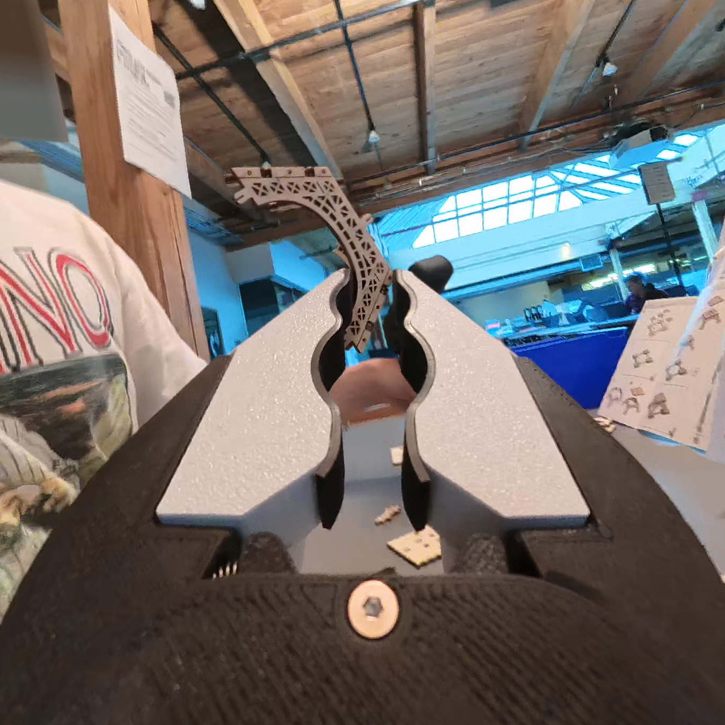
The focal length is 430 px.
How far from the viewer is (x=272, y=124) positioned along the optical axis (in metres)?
4.156

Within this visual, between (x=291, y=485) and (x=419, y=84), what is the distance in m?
4.809

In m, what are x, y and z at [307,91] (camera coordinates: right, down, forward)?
(-0.510, -2.565, 3.726)

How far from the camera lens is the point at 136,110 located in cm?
107.7

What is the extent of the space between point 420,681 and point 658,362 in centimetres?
54.2

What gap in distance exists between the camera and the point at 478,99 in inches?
173.67

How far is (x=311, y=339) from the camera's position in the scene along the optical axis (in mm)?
99

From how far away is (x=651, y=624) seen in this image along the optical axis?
0.056 metres

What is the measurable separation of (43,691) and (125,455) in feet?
0.103

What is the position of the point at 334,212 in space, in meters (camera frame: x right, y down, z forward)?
(-0.009, -0.048, 0.129)

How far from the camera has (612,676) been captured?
0.049 meters

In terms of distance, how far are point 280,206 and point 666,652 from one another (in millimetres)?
131

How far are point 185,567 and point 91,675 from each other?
0.014 metres

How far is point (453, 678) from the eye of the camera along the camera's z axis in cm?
4.9

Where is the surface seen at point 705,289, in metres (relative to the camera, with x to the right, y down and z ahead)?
(0.363, -0.082, 0.437)

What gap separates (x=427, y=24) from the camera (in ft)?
9.217

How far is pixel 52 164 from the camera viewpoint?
2.981 m
